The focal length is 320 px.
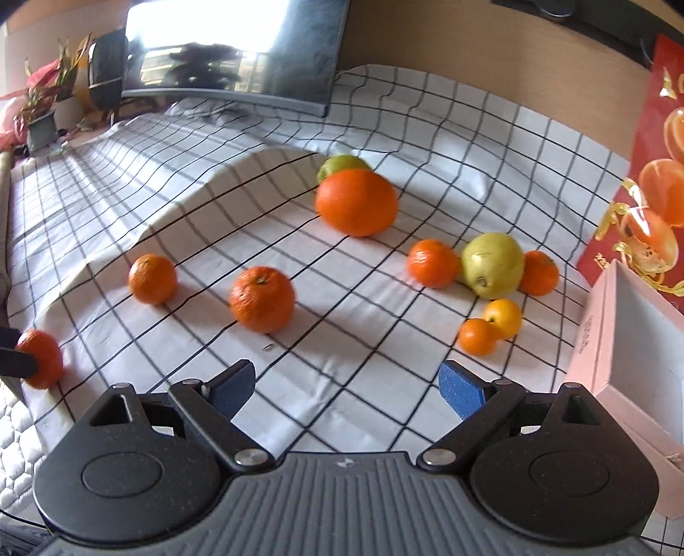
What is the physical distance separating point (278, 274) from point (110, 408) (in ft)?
0.556

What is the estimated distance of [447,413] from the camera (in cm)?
19.9

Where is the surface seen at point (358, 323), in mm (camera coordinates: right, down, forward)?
(10, 27, 250)

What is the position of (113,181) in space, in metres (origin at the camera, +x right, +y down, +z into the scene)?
(-0.364, -0.168, 0.383)

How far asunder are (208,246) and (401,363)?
21.6 centimetres

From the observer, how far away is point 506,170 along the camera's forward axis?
13.90 inches

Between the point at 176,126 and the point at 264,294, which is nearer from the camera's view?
the point at 264,294

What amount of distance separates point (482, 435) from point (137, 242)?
12.89 inches

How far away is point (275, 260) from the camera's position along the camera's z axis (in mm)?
295

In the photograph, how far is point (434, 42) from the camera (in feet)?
1.130

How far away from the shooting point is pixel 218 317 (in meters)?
0.240

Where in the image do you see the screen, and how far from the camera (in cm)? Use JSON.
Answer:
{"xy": [205, 43], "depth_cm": 41.3}

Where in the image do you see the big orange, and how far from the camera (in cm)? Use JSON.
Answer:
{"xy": [356, 201], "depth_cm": 29.3}

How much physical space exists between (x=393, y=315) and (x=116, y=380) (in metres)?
0.226

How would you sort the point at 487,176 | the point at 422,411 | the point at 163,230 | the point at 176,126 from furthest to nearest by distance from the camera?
the point at 176,126
the point at 487,176
the point at 163,230
the point at 422,411

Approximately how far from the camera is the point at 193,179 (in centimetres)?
34.1

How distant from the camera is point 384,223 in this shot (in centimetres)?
31.0

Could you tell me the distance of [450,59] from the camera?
348 millimetres

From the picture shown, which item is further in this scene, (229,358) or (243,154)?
(243,154)
